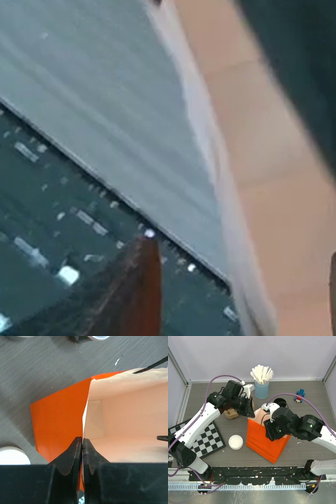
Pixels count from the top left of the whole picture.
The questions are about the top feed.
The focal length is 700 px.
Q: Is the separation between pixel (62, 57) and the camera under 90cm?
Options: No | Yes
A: Yes
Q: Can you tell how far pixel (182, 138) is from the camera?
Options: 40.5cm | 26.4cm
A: 40.5cm
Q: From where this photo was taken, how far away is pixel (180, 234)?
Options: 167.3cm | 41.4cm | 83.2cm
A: 41.4cm
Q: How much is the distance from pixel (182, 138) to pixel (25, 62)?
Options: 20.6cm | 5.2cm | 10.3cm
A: 10.3cm
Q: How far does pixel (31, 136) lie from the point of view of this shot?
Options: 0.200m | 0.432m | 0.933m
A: 0.432m
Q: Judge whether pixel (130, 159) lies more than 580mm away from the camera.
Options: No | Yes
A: No
